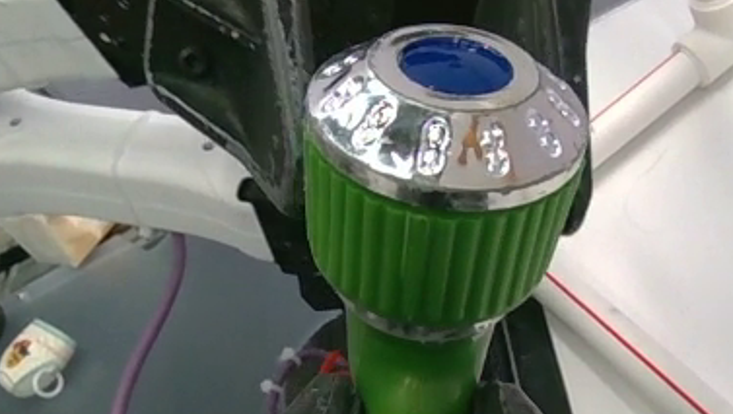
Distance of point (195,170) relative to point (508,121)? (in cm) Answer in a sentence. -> I'd say 34.7 cm.
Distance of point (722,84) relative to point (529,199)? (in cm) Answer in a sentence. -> I'd say 45.8 cm.
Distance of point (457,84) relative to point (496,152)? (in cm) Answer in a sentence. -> I'd say 1.2 cm.
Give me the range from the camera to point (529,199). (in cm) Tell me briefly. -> 10.4 cm or so.
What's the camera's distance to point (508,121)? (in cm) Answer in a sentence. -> That's 10.7 cm.
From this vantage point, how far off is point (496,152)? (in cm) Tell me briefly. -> 10.4 cm or so.
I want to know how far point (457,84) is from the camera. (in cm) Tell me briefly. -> 11.1 cm, roughly.
